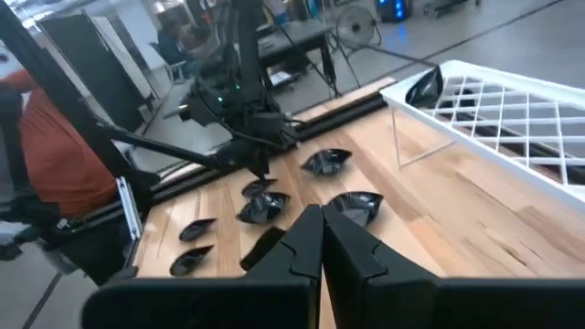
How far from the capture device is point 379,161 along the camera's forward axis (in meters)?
0.616

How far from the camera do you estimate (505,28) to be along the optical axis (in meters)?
3.057

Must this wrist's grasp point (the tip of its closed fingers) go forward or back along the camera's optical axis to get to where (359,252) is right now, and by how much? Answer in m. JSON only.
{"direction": "back", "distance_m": 0.040}

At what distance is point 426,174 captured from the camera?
0.532 meters

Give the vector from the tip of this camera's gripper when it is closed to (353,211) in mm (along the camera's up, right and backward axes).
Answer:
(-58, 89, -385)

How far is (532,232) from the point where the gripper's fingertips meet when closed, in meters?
0.394

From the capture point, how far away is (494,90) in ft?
1.363

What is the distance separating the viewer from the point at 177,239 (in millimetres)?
646

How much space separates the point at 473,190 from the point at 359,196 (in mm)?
175

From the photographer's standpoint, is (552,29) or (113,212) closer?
(113,212)

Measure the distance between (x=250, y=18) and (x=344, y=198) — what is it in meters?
0.446

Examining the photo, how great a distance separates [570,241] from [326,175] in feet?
1.308

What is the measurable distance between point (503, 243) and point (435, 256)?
0.082m

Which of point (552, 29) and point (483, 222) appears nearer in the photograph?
point (483, 222)

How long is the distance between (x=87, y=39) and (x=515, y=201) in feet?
11.930

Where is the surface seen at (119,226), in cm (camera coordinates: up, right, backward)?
(-16.7, -48.2, -81.4)

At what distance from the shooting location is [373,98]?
83.9 cm

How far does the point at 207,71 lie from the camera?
1.819 ft

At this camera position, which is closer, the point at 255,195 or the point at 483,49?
the point at 255,195

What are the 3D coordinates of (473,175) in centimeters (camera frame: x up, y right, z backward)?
(-1.6, 29.7, -48.5)

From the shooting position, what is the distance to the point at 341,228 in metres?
0.084

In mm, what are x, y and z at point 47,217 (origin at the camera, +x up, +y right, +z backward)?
(-130, -625, -746)

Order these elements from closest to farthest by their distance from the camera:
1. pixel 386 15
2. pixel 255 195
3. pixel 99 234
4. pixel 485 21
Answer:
pixel 255 195 → pixel 99 234 → pixel 485 21 → pixel 386 15

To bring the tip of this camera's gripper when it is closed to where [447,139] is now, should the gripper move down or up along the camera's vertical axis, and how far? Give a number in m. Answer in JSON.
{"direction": "up", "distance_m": 0.072}

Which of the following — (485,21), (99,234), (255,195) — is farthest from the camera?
(485,21)

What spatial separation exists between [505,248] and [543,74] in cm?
250.5

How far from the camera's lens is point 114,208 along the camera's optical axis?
82.9 cm
